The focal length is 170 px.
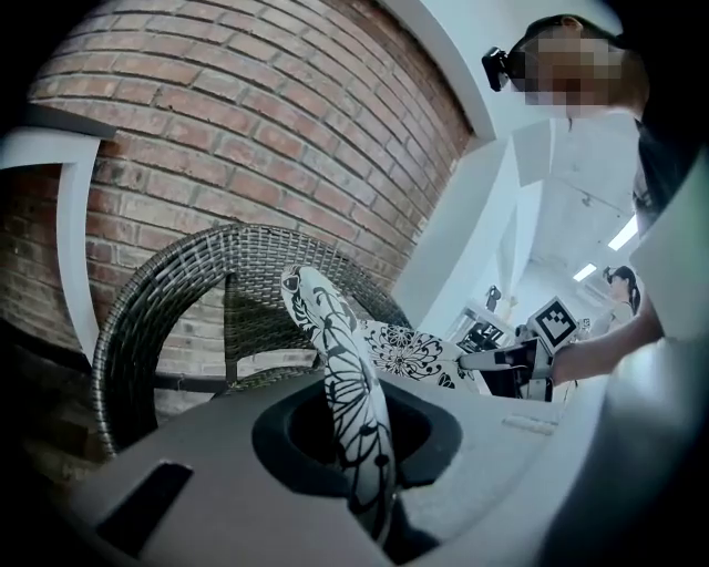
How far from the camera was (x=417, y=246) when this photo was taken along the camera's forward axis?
70.4cm

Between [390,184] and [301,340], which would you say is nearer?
[301,340]

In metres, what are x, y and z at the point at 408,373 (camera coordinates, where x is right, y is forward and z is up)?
(0.093, 0.265, -0.153)

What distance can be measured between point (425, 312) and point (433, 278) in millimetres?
139

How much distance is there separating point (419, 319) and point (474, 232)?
0.402 metres

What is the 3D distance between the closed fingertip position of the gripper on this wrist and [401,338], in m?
0.192

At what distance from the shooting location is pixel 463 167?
0.579 m

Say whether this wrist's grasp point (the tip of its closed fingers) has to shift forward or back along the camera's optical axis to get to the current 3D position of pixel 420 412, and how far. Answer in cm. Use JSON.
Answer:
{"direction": "back", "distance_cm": 5.1}

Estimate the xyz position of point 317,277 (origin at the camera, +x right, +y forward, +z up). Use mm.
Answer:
(-24, 105, 5)

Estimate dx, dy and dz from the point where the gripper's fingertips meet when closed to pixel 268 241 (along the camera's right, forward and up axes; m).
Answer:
(-0.165, 0.172, 0.134)

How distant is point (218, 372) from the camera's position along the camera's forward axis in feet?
1.511

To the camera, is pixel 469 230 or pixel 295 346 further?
pixel 469 230

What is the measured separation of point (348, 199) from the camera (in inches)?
17.48

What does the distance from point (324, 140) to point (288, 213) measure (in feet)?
0.670

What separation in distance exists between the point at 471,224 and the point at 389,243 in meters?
0.329

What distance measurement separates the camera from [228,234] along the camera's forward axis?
0.212m

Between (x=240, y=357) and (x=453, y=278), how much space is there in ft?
2.326

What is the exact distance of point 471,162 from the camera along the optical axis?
1.807 ft

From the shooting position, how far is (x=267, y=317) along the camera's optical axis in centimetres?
31.0

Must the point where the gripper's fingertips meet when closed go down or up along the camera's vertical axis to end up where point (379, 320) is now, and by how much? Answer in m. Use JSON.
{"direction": "down", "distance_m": 0.041}

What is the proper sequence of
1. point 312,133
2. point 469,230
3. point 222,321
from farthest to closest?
point 469,230 > point 222,321 > point 312,133

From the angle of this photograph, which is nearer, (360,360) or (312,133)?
(360,360)

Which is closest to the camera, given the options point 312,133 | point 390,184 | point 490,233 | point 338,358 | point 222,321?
point 338,358

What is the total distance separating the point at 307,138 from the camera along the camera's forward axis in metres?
0.311

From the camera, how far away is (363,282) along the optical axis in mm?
438

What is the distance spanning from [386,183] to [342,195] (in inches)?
6.29

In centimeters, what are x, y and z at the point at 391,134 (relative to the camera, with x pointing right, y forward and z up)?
(11.2, 39.8, 45.9)
